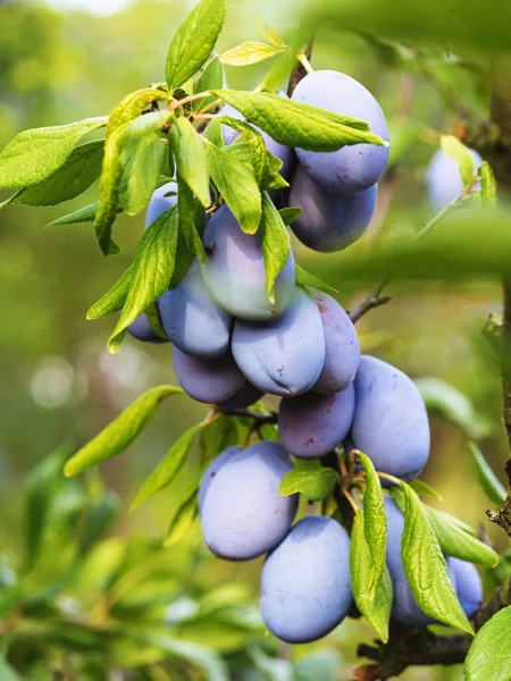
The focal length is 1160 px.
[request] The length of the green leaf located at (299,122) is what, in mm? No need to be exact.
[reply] 54
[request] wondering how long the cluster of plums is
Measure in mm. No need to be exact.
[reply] 208
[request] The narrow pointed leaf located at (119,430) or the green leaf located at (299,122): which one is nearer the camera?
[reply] green leaf
